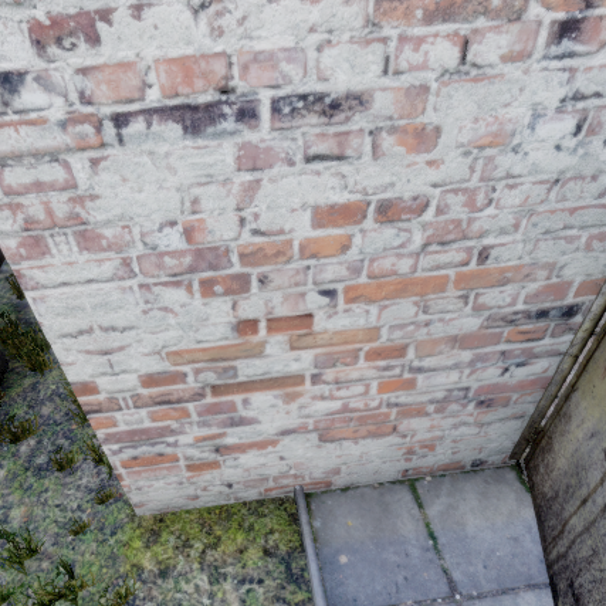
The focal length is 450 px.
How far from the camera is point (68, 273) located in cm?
226

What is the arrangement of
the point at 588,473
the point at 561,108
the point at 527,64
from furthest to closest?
the point at 588,473 > the point at 561,108 > the point at 527,64

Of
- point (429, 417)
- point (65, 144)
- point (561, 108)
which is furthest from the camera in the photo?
point (429, 417)

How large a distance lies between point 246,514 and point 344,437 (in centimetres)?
118

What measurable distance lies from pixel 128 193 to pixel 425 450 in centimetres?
319

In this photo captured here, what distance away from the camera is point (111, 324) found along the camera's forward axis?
2.51 meters

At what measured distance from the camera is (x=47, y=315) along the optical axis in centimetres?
239

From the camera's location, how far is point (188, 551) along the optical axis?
364 cm

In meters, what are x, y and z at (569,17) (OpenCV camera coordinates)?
(1.07, -1.15, 2.01)

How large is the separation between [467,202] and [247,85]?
1.27 metres

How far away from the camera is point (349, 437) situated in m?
3.64

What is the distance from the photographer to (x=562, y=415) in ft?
11.9

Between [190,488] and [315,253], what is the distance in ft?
8.05

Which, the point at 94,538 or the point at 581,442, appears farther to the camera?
the point at 94,538

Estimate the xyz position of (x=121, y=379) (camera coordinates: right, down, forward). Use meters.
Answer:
(-1.17, 0.49, 2.79)

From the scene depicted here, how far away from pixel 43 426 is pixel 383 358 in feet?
12.2

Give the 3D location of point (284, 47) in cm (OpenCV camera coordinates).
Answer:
(-8, -101, 185)

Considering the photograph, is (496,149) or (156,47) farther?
(496,149)

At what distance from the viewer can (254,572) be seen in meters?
3.54

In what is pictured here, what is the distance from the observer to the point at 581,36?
207 centimetres

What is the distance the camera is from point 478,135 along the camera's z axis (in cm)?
225

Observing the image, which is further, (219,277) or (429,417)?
(429,417)

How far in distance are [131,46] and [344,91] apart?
87cm
